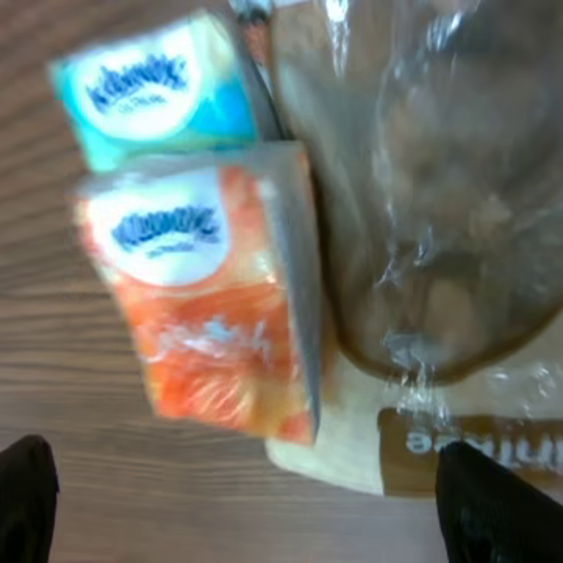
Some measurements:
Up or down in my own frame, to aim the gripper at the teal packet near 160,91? Up.
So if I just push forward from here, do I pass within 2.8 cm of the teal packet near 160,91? no
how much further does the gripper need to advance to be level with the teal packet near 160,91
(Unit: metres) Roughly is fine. 0.06 m.
